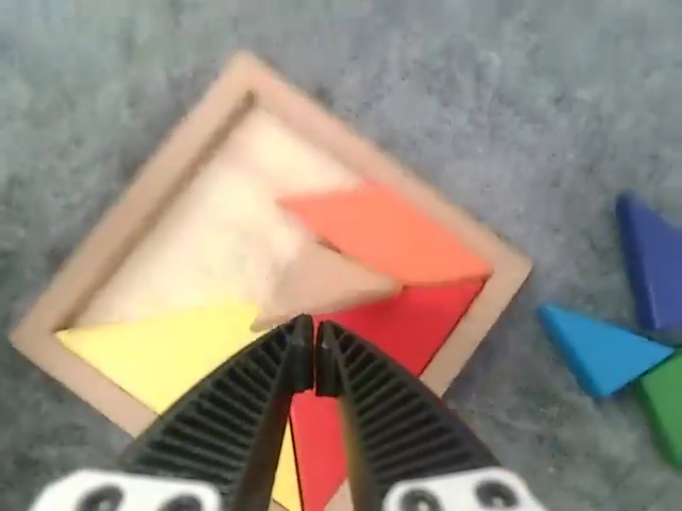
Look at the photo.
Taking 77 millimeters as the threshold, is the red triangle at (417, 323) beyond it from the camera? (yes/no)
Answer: yes
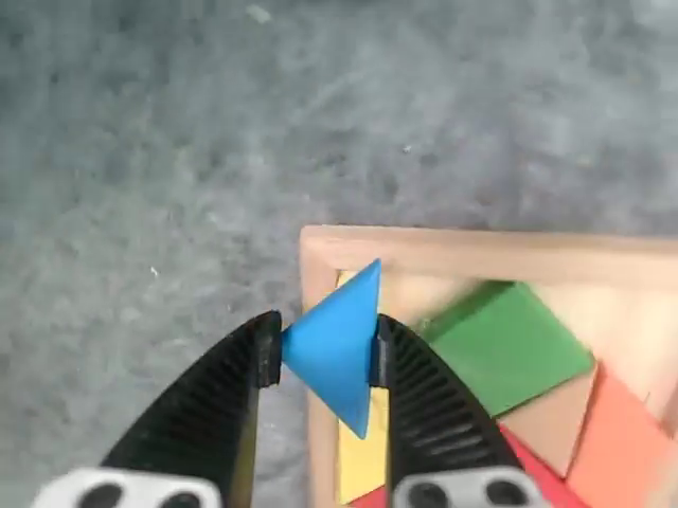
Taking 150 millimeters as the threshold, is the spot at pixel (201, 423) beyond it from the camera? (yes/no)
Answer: no
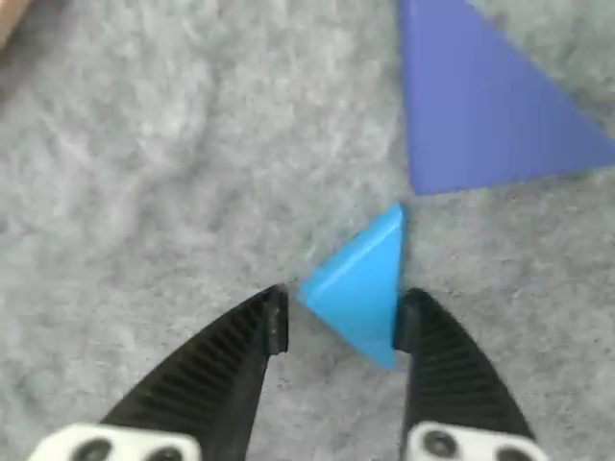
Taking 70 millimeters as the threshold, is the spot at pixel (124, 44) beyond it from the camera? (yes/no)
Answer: yes
